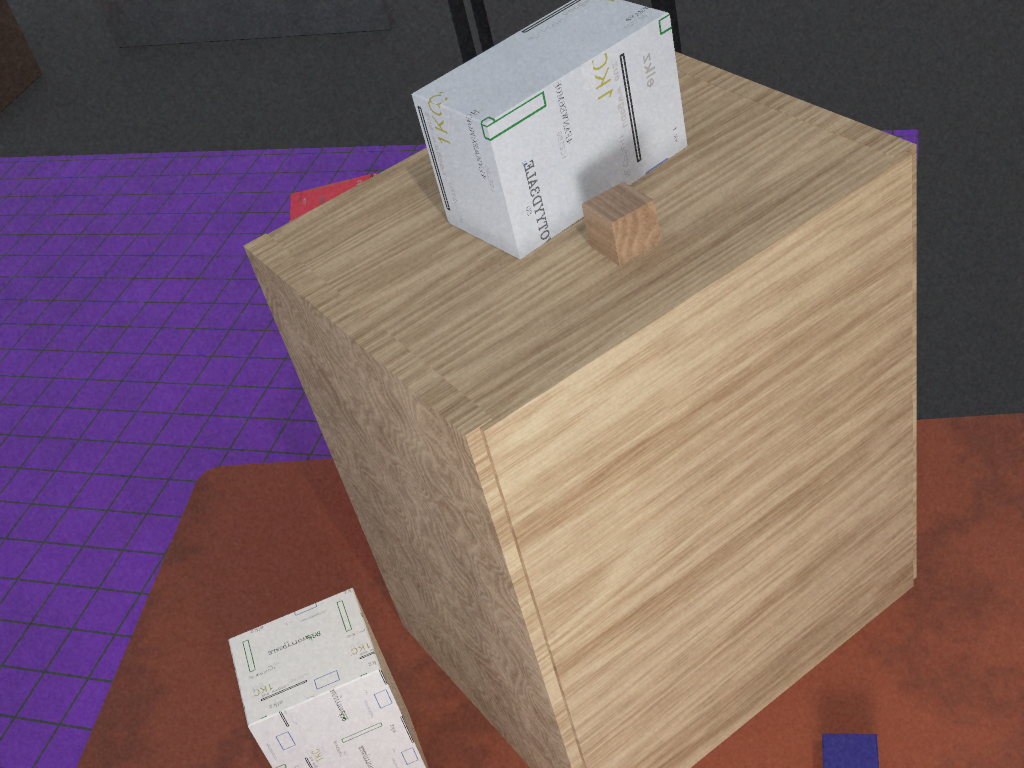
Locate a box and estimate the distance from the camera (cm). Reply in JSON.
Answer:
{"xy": [553, 120], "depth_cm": 59.2}

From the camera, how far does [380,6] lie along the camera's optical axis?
127.20 inches

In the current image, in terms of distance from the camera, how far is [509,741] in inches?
31.24

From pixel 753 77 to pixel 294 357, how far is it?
2179mm

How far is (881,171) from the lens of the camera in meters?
0.609

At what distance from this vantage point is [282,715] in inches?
27.20

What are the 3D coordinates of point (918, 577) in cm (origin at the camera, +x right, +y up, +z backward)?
(26.8, -12.7, -82.9)

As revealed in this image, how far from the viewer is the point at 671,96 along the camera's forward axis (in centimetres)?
63.8

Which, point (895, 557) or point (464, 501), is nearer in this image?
point (464, 501)

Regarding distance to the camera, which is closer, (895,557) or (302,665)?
(302,665)

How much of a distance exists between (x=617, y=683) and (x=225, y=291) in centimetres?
73.4

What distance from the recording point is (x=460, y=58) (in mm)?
3065

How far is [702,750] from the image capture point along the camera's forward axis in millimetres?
759

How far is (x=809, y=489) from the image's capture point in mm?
697

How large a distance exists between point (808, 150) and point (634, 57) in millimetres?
102

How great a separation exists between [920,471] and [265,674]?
18.89 inches

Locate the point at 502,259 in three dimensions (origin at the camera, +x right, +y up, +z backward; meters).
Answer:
(-0.005, 0.061, -0.619)

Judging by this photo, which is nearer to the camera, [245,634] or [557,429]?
[557,429]
